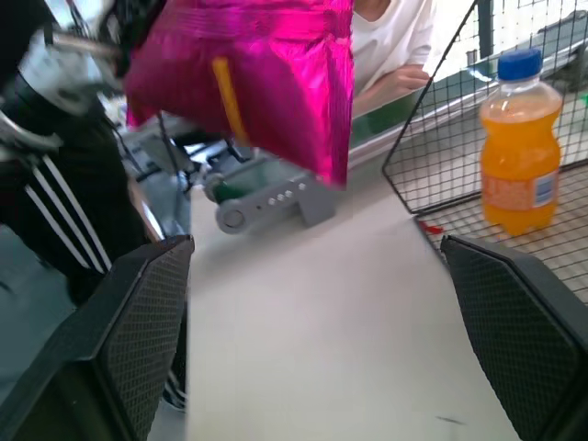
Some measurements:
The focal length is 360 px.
Seen from the camera, the orange bottle near x=519, y=152 lies at a depth of 0.287 meters.
The distance from the camera to point x=539, y=53 is 0.261 meters.
From where the picture was taken, point x=173, y=286 is about 0.083 meters away.
